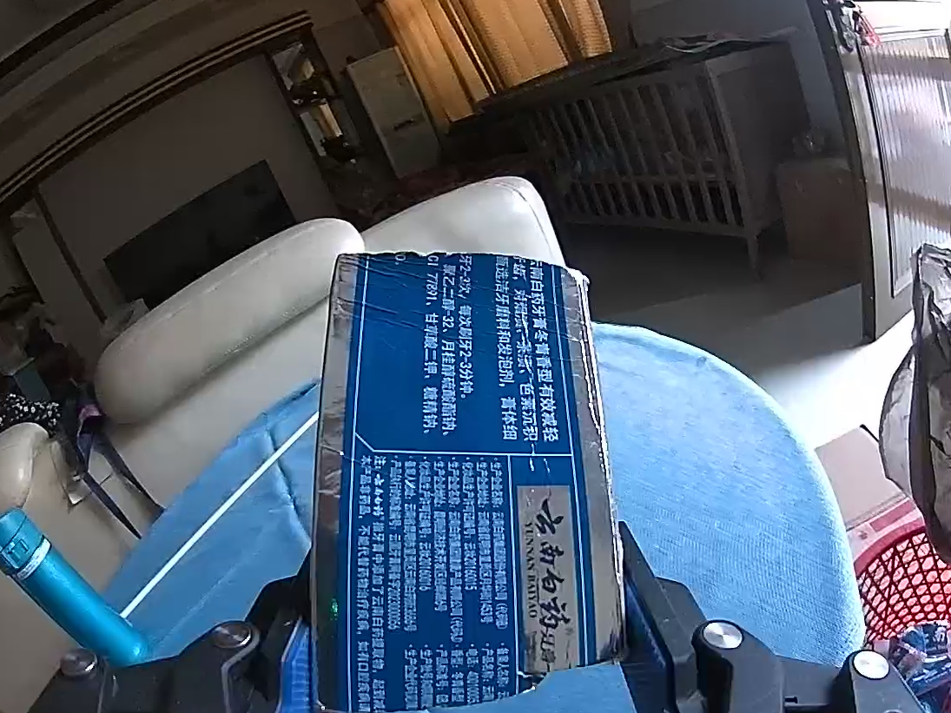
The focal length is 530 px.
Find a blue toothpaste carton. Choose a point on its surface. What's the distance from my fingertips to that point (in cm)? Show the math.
Where the fingertips would meet: pixel (468, 535), depth ~ 13.1 cm
Blue toothpaste carton: pixel (463, 543), depth ~ 8.6 cm
Ahead = object depth - fingertip depth = 8.6 - 13.1 = -4.5 cm
Right of the fingertips ~ -0.1 cm
Down from the fingertips ~ -1.0 cm
Total distance = sqrt(ahead**2 + right**2 + down**2) = sqrt((-4.5)**2 + (-0.1)**2 + (-1.0)**2) = 4.6 cm
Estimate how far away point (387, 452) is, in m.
0.09
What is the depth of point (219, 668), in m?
0.07
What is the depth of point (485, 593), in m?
0.08
